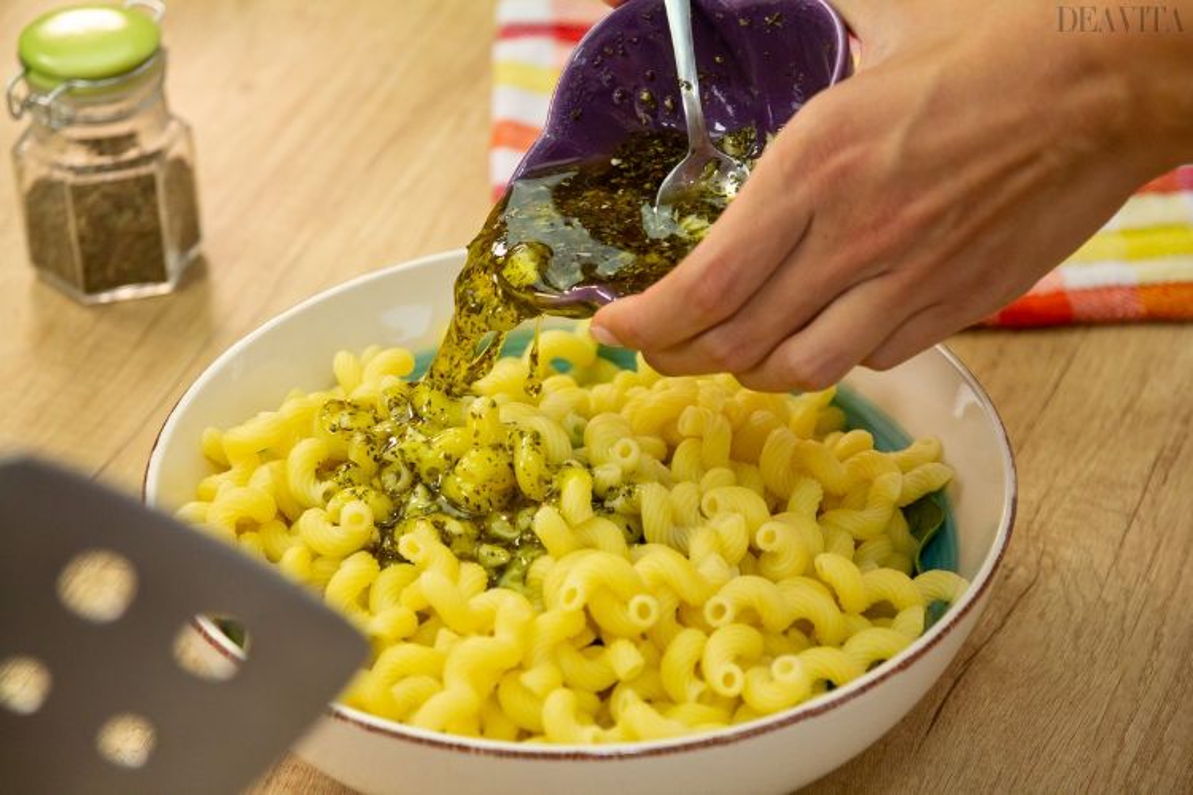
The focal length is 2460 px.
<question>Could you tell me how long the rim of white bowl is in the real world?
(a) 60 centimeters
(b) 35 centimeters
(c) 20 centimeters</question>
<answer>(c)</answer>
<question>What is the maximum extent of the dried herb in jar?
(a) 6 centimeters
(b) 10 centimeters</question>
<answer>(a)</answer>
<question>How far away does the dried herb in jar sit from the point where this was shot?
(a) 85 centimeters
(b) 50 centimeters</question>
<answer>(a)</answer>
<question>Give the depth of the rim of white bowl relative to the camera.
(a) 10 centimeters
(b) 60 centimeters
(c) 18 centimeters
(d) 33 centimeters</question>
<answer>(b)</answer>
